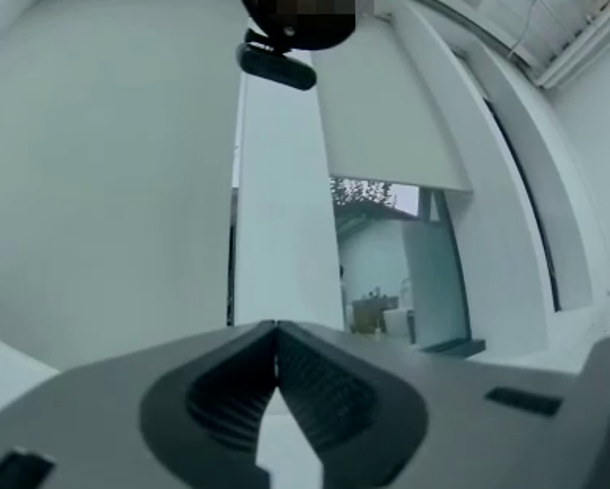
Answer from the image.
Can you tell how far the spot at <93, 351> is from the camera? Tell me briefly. Roughly 45.0 cm from the viewpoint.
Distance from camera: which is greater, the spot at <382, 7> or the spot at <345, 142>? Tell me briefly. The spot at <382, 7> is the farther one.
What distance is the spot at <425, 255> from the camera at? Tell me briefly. Estimated at 119.0 cm.
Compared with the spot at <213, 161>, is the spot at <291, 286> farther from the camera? no
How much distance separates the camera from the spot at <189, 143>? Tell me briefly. I'd say 64.6 cm.
